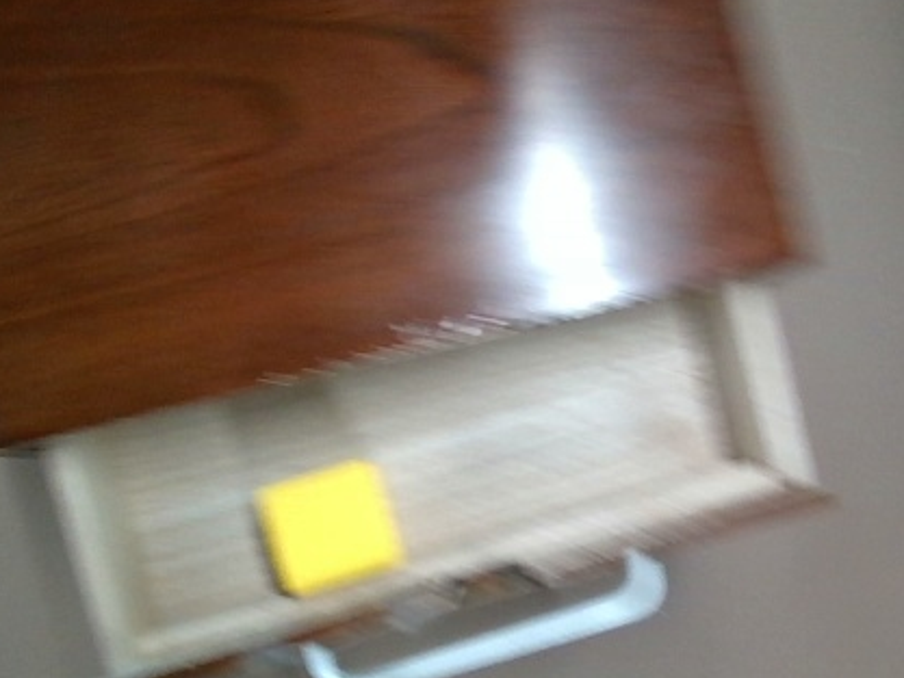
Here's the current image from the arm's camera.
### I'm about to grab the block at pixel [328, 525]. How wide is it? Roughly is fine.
Approximately 6 cm.

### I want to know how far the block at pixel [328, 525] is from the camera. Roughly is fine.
Roughly 39 cm from the viewpoint.

